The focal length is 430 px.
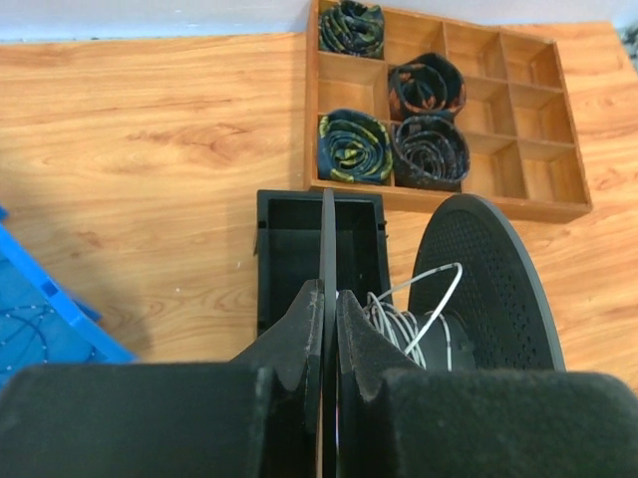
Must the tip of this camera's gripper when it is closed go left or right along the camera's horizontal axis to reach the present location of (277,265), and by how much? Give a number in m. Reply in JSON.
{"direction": "left", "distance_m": 0.048}

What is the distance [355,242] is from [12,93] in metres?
0.398

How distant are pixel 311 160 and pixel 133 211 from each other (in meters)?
0.191

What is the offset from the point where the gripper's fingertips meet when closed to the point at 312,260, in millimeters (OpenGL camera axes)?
(-11, -3, -316)

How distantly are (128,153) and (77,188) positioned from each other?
0.062m

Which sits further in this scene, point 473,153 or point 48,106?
point 473,153

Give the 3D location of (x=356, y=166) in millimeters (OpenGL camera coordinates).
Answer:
(42, 79, -474)

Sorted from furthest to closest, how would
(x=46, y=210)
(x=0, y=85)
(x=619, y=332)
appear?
1. (x=619, y=332)
2. (x=0, y=85)
3. (x=46, y=210)

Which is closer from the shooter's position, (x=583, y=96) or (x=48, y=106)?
(x=48, y=106)

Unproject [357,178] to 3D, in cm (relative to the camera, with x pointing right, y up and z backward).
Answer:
(4.0, 6.2, -44.7)

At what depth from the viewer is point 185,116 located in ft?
1.622

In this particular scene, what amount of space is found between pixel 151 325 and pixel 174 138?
0.205 metres

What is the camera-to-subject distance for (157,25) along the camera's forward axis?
0.518 meters

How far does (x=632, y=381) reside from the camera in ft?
1.617

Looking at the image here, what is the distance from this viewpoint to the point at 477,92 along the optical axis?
56.6 cm

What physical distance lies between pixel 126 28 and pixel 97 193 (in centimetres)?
21.0

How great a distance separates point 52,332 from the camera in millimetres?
392

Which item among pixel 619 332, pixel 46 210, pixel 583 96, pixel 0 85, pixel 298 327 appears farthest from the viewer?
pixel 583 96

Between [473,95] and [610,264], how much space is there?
0.286 m

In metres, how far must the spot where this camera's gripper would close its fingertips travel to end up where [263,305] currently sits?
0.222

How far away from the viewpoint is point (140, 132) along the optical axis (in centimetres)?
47.7

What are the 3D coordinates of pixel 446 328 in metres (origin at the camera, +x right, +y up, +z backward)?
(0.060, -0.042, -0.201)

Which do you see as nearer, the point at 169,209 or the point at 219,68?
the point at 169,209

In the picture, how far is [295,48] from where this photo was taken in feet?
1.826

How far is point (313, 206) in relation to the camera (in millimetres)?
418

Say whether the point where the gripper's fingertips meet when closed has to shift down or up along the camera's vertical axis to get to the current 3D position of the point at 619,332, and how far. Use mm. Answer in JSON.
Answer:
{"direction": "down", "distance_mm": 95}

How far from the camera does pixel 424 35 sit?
579 mm
